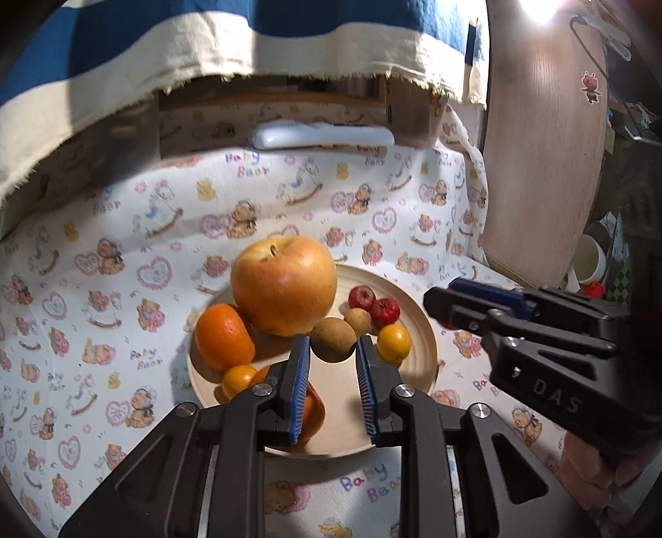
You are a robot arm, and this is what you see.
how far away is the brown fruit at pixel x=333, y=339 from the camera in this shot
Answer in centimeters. Its depth is about 11.6 centimeters.
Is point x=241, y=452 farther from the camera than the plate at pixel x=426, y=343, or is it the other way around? The more distant is the plate at pixel x=426, y=343.
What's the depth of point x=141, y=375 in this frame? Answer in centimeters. Approximately 16.2 centimeters.
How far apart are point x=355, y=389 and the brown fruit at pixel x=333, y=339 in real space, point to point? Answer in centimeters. I get 7.7 centimeters.
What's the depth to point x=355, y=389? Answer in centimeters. That's 17.0 centimeters.
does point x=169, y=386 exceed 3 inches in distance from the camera Yes
